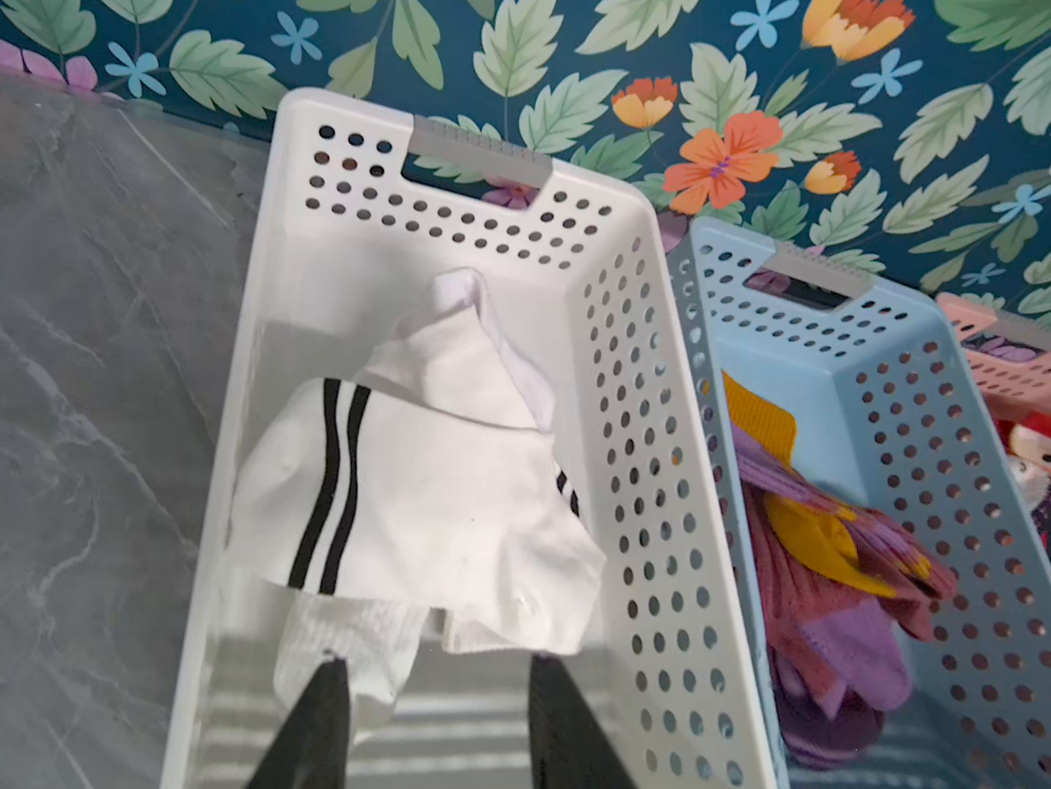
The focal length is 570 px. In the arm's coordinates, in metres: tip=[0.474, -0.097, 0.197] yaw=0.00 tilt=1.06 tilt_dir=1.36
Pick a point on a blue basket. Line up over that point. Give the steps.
Blue basket: pixel (992, 777)
Where the gripper would land: (301, 721)
Error right in the image ≈ 0.367 m
Error up in the image ≈ -0.023 m
Image right, in the arm's axes = (cos(yaw), sin(yaw)) = (cos(0.00), sin(0.00)) = (1.000, 0.000)
Image up, in the arm's axes = (-sin(yaw), cos(yaw)) = (0.000, 1.000)
Move = error right × image right + error up × image up = 0.367 × (1.000, 0.000) + (-0.023) × (0.000, 1.000) = (0.367, -0.023) m
Target = tip + move = (0.474, -0.097) + (0.367, -0.023) = (0.841, -0.120) m
Distance to move = √(0.367² + (-0.023)²) = 0.368 m
Lined up to begin with (within 0.02 m)? 0.368 ≥ 0.02, so no
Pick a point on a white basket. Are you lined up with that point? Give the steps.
White basket: pixel (360, 232)
Where the gripper would land: (301, 721)
Error right in the image ≈ 0.000 m
Error up in the image ≈ 0.231 m
Image right, in the arm's axes = (cos(yaw), sin(yaw)) = (cos(0.00), sin(0.00)) = (1.000, 0.000)
Image up, in the arm's axes = (-sin(yaw), cos(yaw)) = (0.000, 1.000)
Move = error right × image right + error up × image up = 0.000 × (1.000, 0.000) + 0.231 × (0.000, 1.000) = (0.000, 0.231) m
Target = tip + move = (0.474, -0.097) + (0.000, 0.231) = (0.474, 0.134) m
Distance to move = √(0.000² + 0.231²) = 0.231 m
Lined up (within 0.02 m)? 0.231 ≥ 0.02, so no
